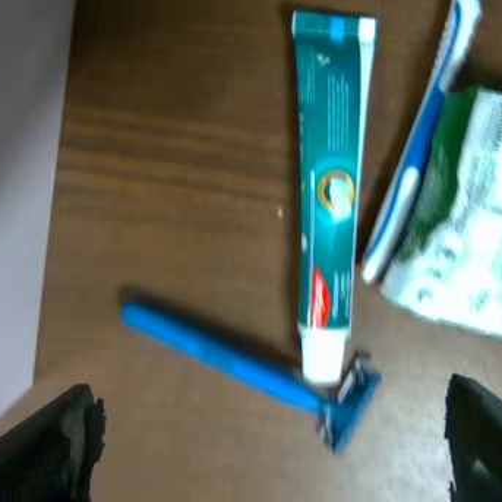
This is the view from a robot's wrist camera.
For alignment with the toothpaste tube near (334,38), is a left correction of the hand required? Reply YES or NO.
NO
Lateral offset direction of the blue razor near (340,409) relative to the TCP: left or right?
Right
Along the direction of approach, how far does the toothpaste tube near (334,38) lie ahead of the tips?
Approximately 13.0cm
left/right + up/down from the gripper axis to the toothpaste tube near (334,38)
3.1cm right, 6.5cm up
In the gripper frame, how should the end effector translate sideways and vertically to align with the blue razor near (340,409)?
3.8cm right, 8.3cm down
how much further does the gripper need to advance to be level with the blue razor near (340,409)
Approximately 8.6cm
